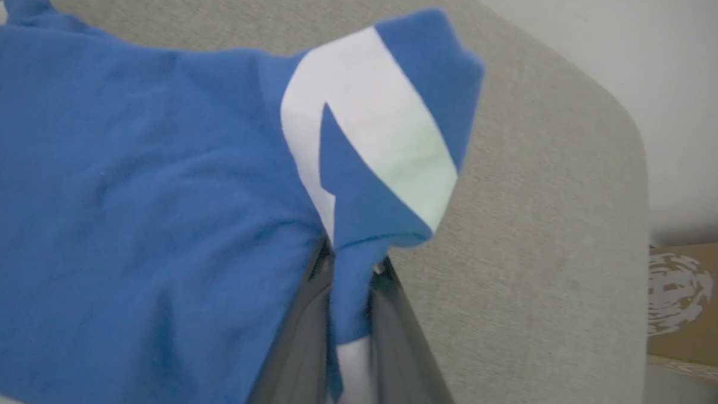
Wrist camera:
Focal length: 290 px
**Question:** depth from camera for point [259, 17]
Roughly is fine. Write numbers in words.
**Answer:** two hundred thirteen millimetres

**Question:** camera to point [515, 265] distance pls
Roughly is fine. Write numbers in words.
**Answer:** one hundred ninety-nine millimetres

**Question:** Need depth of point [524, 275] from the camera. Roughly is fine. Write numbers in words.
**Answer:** one hundred ninety-nine millimetres

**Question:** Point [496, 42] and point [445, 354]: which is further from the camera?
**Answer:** point [496, 42]

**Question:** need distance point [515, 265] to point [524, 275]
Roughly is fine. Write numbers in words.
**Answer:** ten millimetres

